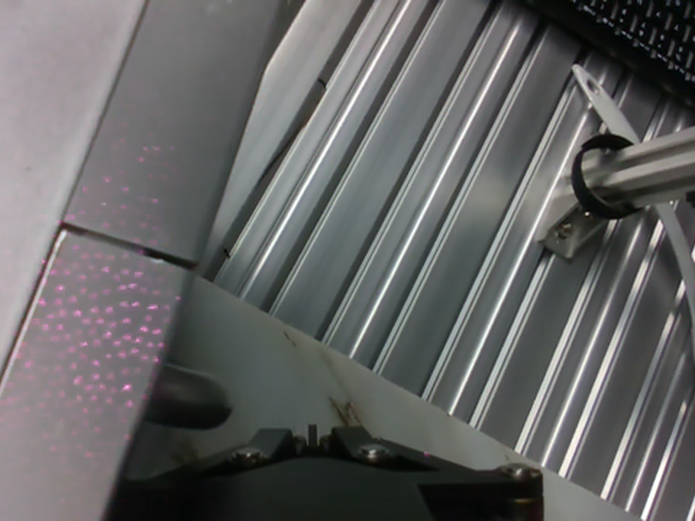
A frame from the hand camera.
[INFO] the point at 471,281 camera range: 45.4 centimetres
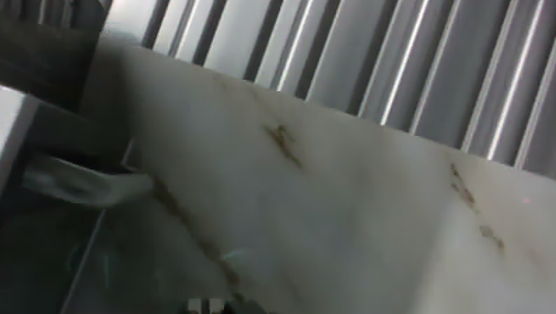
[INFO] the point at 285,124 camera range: 46.2 centimetres
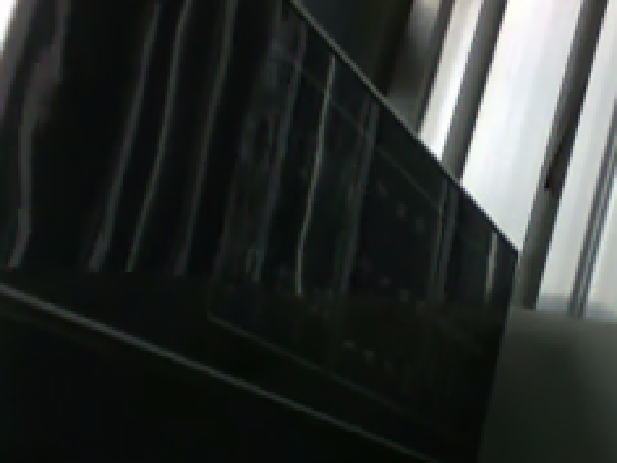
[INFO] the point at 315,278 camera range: 26.1 centimetres
